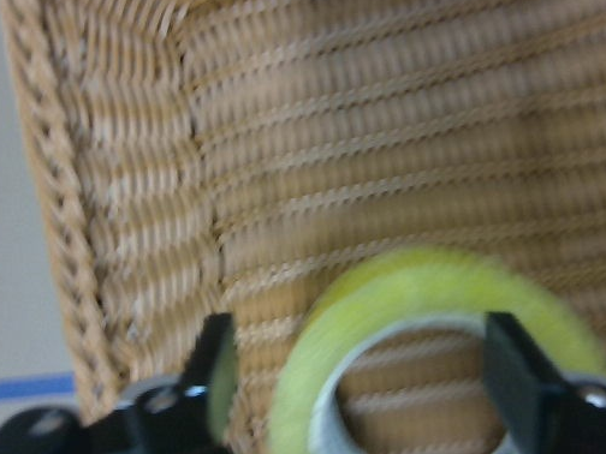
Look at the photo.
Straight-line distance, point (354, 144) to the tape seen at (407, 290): 2.8 inches.
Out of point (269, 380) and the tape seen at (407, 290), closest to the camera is the tape seen at (407, 290).
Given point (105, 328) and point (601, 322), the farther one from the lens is point (601, 322).
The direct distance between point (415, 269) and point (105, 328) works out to 3.8 inches.
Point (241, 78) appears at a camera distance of 8.5 inches.
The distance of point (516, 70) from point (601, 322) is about 4.0 inches.
